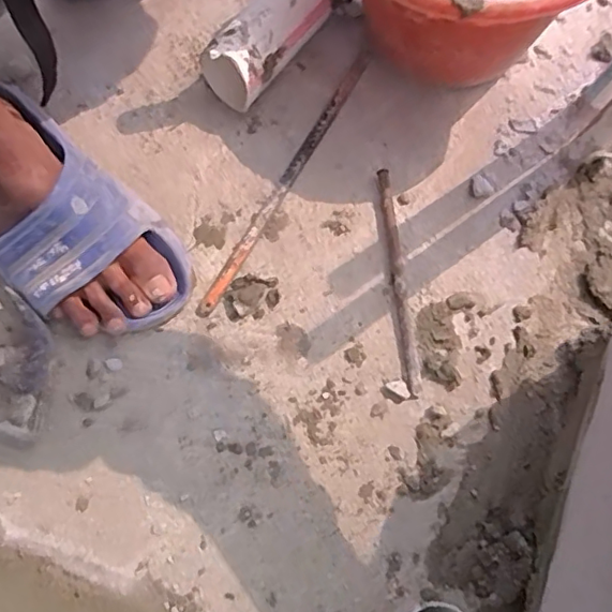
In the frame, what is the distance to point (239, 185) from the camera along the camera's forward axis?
1.768ft

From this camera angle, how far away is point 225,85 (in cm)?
54.2

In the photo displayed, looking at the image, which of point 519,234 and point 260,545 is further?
point 519,234

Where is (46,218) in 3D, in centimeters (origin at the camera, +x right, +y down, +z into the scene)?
(-19.4, -6.6, 44.0)

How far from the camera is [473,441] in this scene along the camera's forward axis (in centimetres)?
47.1

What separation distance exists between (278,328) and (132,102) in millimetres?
265

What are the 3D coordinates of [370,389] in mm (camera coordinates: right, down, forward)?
(51, 67, 478)

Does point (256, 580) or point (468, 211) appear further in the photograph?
point (468, 211)

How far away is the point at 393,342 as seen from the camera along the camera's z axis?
1.621ft

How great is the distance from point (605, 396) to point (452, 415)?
107 mm

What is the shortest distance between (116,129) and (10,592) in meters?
0.395

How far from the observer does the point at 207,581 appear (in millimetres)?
421

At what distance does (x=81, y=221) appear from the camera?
45.1cm

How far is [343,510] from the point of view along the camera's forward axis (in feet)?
1.462

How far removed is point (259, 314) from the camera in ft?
1.625

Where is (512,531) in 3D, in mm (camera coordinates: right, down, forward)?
(149, 163, 436)

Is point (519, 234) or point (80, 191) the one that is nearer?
point (80, 191)

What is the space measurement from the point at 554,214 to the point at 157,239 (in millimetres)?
347

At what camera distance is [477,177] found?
1.811 ft

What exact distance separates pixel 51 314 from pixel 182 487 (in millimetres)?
171

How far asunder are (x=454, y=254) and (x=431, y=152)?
10.5 centimetres
